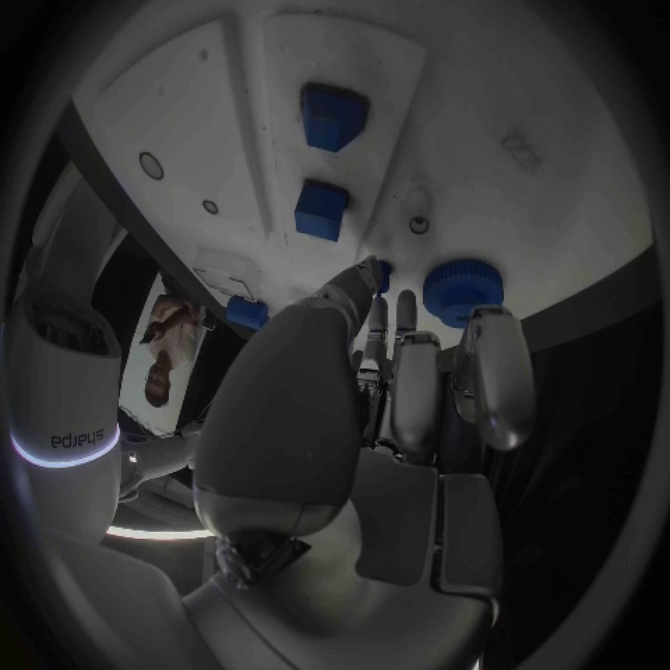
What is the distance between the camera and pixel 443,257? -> around 10.1 centimeters
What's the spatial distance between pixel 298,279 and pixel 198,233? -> around 10.4 centimeters
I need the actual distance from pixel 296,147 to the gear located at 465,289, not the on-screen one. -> around 10.8 centimeters
